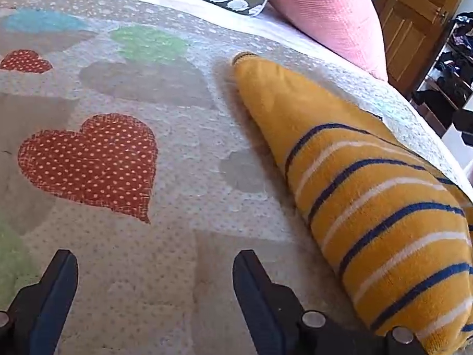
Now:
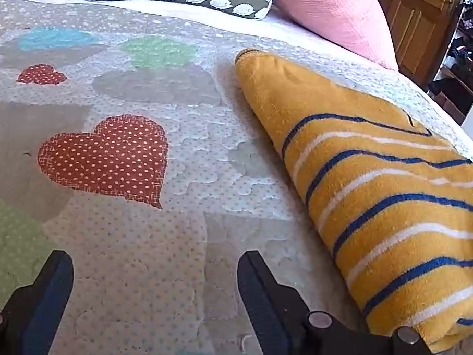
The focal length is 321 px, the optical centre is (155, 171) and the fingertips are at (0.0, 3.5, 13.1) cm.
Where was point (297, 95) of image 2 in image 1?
[300, 103]
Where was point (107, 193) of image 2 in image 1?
[92, 203]
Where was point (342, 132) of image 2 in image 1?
[354, 142]
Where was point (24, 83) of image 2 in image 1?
[6, 70]
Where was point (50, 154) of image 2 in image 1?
[32, 154]
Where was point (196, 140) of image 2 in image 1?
[186, 146]
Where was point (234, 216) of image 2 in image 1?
[224, 234]
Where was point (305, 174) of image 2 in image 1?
[313, 186]
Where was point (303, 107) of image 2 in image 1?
[309, 116]
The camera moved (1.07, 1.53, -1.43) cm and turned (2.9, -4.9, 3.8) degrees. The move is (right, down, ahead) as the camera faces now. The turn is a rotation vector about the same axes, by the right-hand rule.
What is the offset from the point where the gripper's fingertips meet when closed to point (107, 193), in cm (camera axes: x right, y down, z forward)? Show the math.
In image 1: (92, 203)
Lens distortion: small
Corrected for the turn = (92, 203) rotated by (-2.9, 4.9, -3.8) degrees = (123, 222)
Shift in y = 222 - 193 = 29 px
Pixels from centre = 222 - 171 = 51 px
Depth = (focal length · move down - pixels from centre · move ahead) / shift = (321 · 1.53 - 51 · (-1.43)) / 29 = (491.13 - (-72.93)) / 29 = 564.06 / 29 = 19.5 cm
Right of the camera = (x - centre x) · depth / focal length = (107 - 155) · 19.5 / 321 = -2.9 cm
Down from the camera = (y - centre y) · depth / focal length = (193 - 171) · 19.5 / 321 = 1.3 cm
Offset = (right, down, depth) - fingertips = (-2.9, 1.3, 19.5) - (0.0, 3.5, 13.1) = (-2.9, -2.2, 6.4) cm
If I closed now, would that point be between the fingertips? no
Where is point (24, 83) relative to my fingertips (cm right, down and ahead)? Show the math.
In image 1: (6, 70)
Lens distortion: too large to triangulate
Depth ≈ 27.0 cm
Right of the camera ≈ -12.0 cm
Down from the camera ≈ -8.0 cm
Offset = (right, down, depth) - fingertips = (-12.0, -8.0, 27.0) - (0.0, 3.5, 13.1) = (-12.0, -11.5, 13.9) cm
If I closed now, would that point be between the fingertips? no
